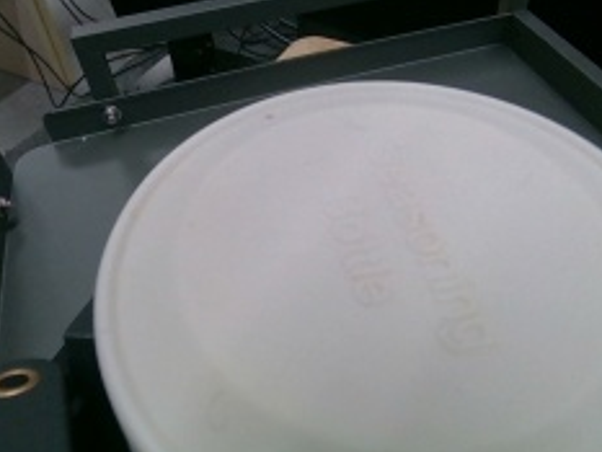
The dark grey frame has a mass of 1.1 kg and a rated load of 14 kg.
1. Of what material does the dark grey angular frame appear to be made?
The dark grey frame appears to be made of painted metal.
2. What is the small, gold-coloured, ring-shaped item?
It appears to be an eyelet set into a dark surface.
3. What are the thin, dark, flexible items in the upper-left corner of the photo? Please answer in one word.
Cables
4. Are the camera and point (466,52) less than 50 cm apart? (yes/no)
yes
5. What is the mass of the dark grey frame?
The mass of the dark grey frame is 1.1 kg.
